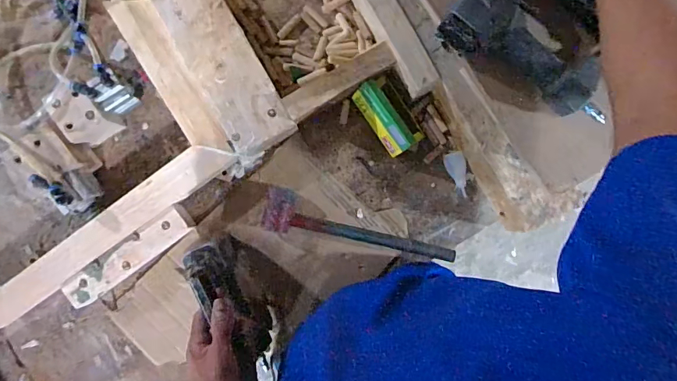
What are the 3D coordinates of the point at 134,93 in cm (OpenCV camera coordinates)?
(-32.6, -15.5, 71.5)

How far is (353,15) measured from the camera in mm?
711

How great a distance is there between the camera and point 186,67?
66.6cm

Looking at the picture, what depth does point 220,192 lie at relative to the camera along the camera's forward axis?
722mm

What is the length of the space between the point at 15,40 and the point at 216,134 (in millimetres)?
384

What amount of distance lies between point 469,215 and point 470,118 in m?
0.19

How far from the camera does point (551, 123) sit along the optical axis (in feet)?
1.77

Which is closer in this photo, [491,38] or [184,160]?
[491,38]

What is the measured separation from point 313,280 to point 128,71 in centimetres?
45.4

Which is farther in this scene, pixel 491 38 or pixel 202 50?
pixel 202 50

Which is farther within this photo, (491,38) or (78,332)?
(78,332)

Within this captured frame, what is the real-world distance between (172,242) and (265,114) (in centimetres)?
25.0

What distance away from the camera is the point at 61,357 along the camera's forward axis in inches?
28.25

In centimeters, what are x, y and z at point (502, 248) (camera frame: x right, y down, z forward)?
(54.8, 19.2, 143.4)

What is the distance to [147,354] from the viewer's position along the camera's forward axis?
714 millimetres

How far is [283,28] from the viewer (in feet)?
2.35

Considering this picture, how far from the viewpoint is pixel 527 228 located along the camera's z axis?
637 mm

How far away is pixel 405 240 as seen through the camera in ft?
2.39

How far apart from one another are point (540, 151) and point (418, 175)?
21.9 cm

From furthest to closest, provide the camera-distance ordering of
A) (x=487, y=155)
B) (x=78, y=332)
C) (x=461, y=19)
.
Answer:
1. (x=78, y=332)
2. (x=487, y=155)
3. (x=461, y=19)

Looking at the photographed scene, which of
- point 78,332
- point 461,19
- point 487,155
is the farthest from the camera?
point 78,332

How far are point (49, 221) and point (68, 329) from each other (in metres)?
0.18

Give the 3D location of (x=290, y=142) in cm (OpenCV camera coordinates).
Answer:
(-7.8, -8.0, 72.6)
